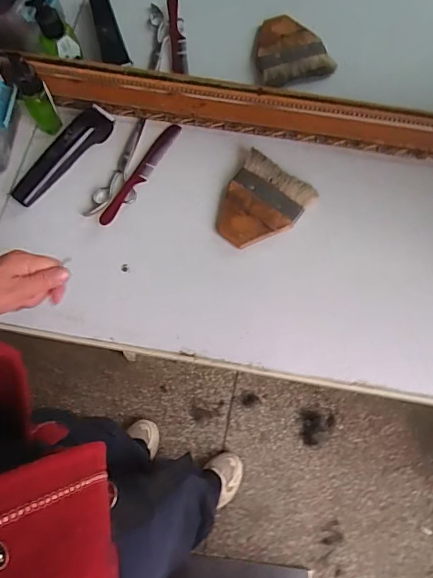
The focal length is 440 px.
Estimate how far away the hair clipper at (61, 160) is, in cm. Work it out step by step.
Opposite edges: (12, 197), (108, 113)
True span across the line of sight ~ 17.7 cm
Apparent span = sqrt((108 - 12)**2 + (197 - 113)**2) = 128 px
Distance from the camera = focal length * true span / apparent span = 440 * 17.7 / 128 = 60.8 cm
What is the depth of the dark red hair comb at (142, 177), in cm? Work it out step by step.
Opposite edges: (176, 124), (102, 226)
True span across the line of sight ~ 17.6 cm
Apparent span = sqrt((176 - 102)**2 + (226 - 124)**2) = 126 px
Distance from the camera = focal length * true span / apparent span = 440 * 17.6 / 126 = 61.5 cm
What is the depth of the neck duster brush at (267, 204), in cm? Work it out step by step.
Opposite edges: (284, 170), (234, 246)
True span across the line of sight ~ 12.4 cm
Apparent span = sqrt((284 - 234)**2 + (246 - 170)**2) = 91 px
Distance from the camera = focal length * true span / apparent span = 440 * 12.4 / 91 = 60.0 cm
